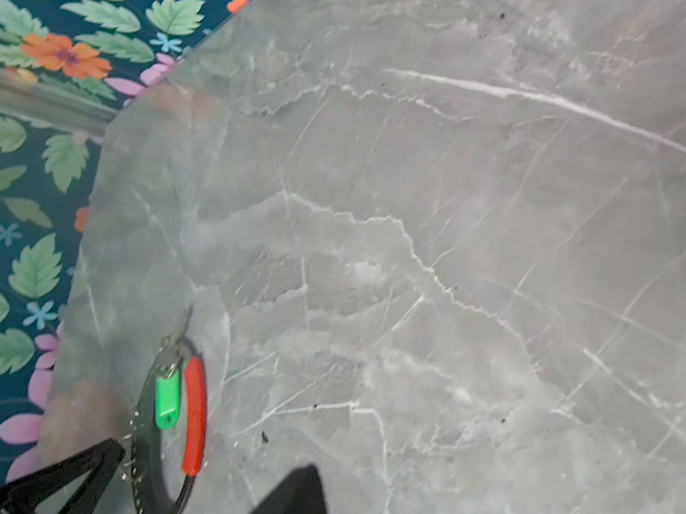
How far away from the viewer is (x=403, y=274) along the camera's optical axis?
328 millimetres

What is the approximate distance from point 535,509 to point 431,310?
109mm

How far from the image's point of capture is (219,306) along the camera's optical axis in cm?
49.8

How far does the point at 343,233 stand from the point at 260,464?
15.0 centimetres

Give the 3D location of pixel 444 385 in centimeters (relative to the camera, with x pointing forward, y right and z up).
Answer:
(28.7, 5.4, -6.2)

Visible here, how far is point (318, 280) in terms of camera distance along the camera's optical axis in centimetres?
39.6

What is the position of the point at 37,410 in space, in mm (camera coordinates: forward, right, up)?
(839, -342, -165)

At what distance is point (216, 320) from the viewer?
0.497 metres

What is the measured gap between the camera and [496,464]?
254 mm

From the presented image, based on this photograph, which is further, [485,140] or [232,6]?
[232,6]

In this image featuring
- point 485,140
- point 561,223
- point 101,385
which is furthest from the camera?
point 101,385

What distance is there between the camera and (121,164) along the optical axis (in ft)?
2.557

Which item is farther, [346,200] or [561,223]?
[346,200]

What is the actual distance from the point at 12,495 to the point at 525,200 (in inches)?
17.04

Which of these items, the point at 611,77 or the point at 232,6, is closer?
the point at 611,77

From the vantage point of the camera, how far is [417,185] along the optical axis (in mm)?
333

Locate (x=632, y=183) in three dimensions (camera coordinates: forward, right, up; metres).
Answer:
(0.215, 0.127, 0.029)

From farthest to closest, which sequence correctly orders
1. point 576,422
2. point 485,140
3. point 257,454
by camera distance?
1. point 257,454
2. point 485,140
3. point 576,422

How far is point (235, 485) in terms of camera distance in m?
0.425

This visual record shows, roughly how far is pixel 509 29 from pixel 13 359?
29.50 inches

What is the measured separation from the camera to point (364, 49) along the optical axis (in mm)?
409

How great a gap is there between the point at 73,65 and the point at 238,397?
55.2 cm

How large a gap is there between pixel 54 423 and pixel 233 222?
13.74 inches
